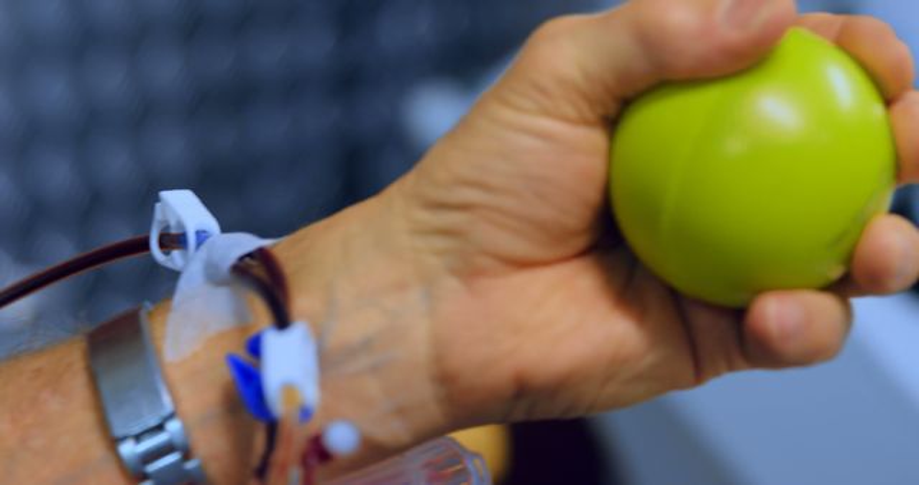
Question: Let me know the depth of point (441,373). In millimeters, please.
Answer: 388 mm

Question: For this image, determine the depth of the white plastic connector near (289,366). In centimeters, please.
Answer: 35.1 cm

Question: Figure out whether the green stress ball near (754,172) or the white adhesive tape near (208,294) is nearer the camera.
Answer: The green stress ball

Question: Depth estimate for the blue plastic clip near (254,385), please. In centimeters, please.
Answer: 36.3 cm

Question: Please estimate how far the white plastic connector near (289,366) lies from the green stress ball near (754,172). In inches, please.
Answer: 4.7 in

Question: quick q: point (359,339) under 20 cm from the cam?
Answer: No

